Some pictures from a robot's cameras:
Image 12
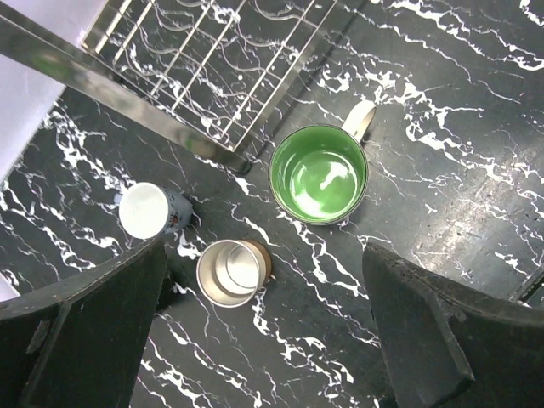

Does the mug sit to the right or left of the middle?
Left.
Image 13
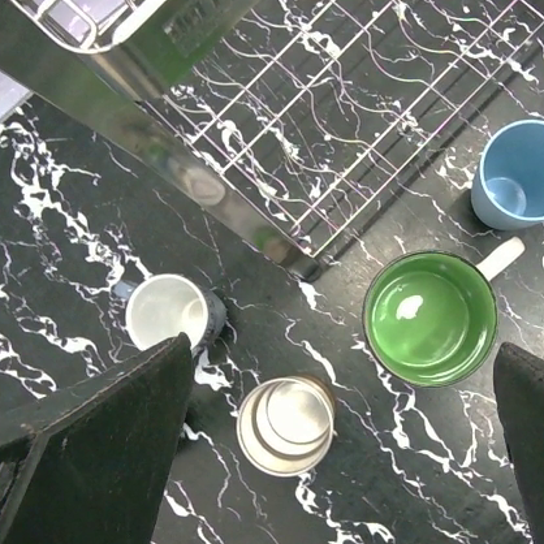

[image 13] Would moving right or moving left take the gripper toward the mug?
Right.
